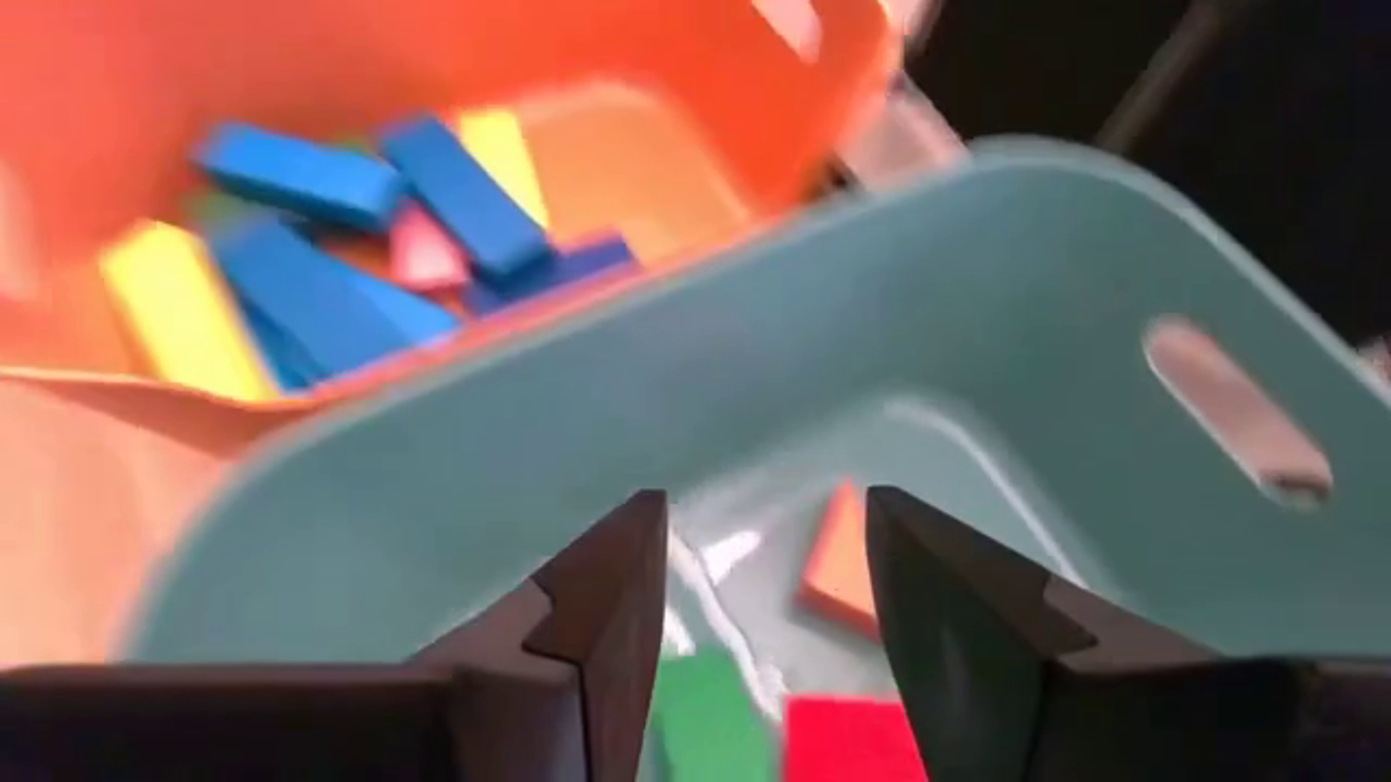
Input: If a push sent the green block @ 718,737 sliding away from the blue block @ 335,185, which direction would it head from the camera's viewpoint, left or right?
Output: right
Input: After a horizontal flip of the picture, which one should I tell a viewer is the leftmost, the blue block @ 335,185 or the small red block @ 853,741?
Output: the small red block
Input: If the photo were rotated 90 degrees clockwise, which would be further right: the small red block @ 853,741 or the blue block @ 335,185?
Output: the blue block
